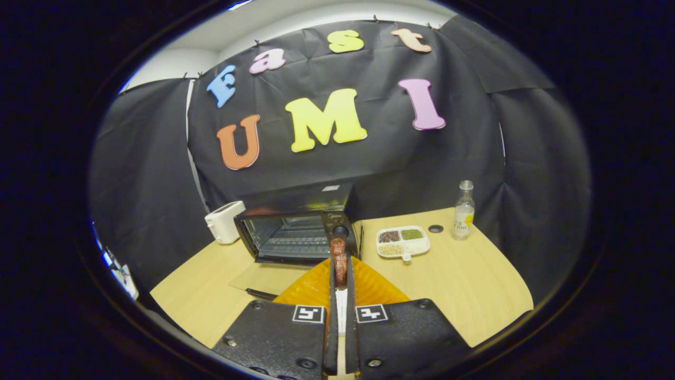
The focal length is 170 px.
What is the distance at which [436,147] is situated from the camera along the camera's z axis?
0.65 meters

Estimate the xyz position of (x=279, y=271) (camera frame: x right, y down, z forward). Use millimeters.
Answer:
(-187, 265, 430)

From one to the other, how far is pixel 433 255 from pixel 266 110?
990 millimetres

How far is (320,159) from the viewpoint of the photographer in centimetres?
74.5

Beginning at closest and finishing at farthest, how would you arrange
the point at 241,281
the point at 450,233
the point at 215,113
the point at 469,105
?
1. the point at 241,281
2. the point at 450,233
3. the point at 469,105
4. the point at 215,113

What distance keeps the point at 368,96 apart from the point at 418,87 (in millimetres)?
250

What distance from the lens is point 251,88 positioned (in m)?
0.66

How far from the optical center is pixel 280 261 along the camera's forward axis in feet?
1.44

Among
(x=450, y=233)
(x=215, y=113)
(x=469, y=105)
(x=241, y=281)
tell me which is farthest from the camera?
(x=215, y=113)

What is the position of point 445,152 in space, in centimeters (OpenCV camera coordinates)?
(46.8, -21.1, 64.7)

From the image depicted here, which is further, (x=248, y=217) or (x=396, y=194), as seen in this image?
(x=396, y=194)

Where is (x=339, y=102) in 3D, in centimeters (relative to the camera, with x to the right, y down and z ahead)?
(-1.1, -47.8, 67.2)

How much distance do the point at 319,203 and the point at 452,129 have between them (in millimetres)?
703

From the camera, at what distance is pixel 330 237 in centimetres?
37.9

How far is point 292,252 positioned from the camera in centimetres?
46.4

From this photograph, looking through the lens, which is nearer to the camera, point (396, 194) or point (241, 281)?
point (241, 281)

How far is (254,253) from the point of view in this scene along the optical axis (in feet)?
1.48

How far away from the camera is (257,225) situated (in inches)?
19.30

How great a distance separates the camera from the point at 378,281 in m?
0.09

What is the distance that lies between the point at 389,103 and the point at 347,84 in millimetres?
225

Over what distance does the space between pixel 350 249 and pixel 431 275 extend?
0.21 meters

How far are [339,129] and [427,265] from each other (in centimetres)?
67.5

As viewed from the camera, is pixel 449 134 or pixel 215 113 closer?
pixel 449 134
